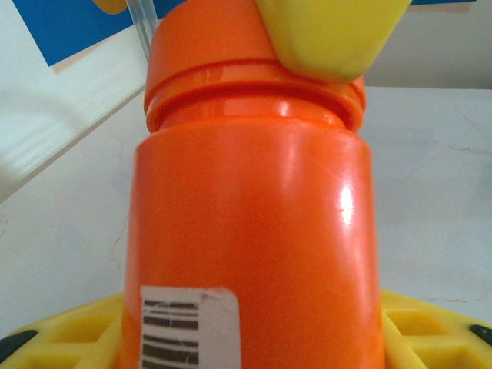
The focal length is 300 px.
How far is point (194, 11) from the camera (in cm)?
6.1
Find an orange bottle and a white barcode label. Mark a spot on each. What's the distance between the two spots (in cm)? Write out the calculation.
Orange bottle: at (251, 269), depth ≈ 5.1 cm
White barcode label: at (190, 324), depth ≈ 5.2 cm
Gap in the image plane ≈ 1.4 cm
Depth gap = 5.2 − 5.1 = 0.1 cm
Straight-line distance = √(gap in the image plane² + depth gap²) = √(1.4² + 0.1²) = 1.4 cm
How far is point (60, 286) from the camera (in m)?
0.321
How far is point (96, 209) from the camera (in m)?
0.410
